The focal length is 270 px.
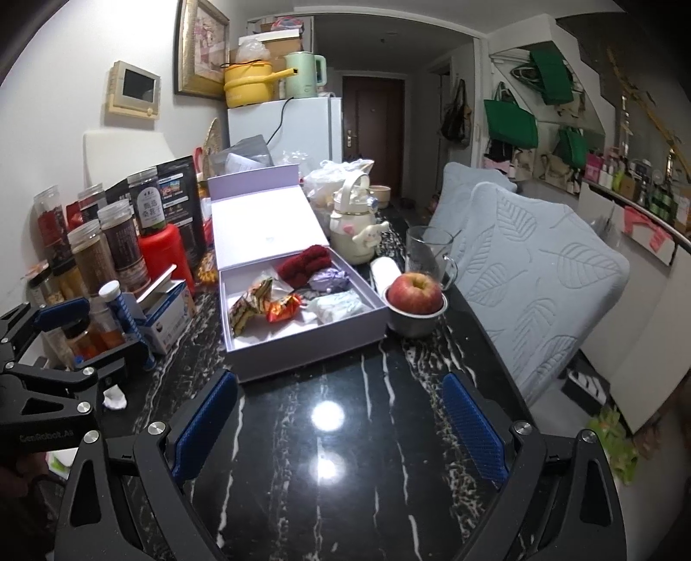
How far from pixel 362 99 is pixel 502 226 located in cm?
364.8

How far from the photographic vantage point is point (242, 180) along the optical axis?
1.807ft

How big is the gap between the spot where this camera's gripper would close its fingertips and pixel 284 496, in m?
0.18

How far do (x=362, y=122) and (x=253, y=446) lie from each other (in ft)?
13.15

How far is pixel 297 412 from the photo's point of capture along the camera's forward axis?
0.931ft

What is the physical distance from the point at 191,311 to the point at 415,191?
3633mm

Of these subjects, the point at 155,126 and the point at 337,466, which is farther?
the point at 155,126

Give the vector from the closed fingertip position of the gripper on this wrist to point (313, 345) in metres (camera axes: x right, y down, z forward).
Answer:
(-0.035, 0.028, 0.206)

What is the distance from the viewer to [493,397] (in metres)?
0.28

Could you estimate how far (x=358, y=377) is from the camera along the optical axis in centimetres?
32.7

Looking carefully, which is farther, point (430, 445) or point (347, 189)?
point (347, 189)

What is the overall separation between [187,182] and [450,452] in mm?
641

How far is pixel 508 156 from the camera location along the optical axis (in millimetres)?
1474

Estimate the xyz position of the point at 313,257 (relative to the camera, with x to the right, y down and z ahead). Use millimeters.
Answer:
(-45, -63, 444)

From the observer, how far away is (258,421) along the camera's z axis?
10.69 inches

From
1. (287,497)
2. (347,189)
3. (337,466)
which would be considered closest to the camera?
(287,497)

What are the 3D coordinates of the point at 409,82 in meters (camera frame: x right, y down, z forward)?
(0.976, -3.001, 2.785)

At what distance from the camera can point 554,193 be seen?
1.54 metres

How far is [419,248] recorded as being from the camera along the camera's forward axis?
0.42m

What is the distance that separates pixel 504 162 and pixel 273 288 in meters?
1.93

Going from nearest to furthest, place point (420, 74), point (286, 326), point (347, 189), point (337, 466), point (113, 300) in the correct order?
point (337, 466)
point (113, 300)
point (286, 326)
point (347, 189)
point (420, 74)

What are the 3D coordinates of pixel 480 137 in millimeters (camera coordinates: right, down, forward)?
(1030, -1156, 1505)

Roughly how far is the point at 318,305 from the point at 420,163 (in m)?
3.48

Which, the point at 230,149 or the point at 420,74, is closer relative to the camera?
the point at 230,149

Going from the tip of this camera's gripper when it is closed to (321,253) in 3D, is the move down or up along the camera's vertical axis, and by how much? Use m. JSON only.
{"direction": "up", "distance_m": 0.107}

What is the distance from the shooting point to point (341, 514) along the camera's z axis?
7.29 inches

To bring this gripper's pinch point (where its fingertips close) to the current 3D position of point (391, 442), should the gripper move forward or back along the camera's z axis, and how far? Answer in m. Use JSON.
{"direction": "forward", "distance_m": 0.121}
